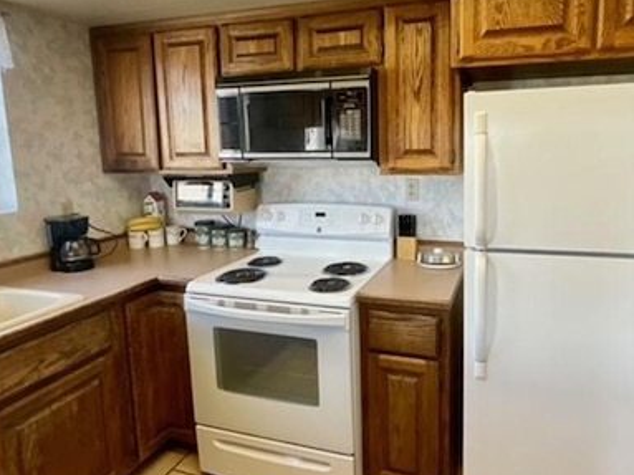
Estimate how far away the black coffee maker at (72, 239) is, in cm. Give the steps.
Opposite edges: (71, 214), (71, 272)
True size: about 28.4 cm
Size in the image = 272 - 214 = 58 px
Focal length: about 470 px
Depth = focal length * true size / size in the image = 470 * 28.4 / 58 = 230.1 cm
